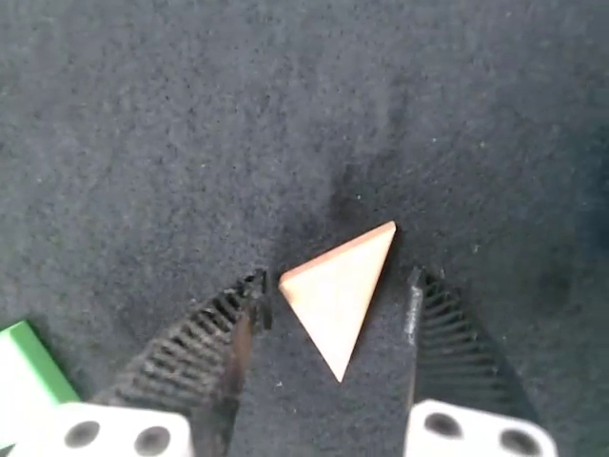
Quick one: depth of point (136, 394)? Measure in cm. 8.2 cm
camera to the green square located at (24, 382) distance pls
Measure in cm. 14.1 cm
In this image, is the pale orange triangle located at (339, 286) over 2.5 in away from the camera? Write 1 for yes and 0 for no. 1
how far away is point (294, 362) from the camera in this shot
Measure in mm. 139 mm
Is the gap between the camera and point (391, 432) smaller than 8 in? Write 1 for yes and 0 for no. 1
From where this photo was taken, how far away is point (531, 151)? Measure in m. 0.110 m
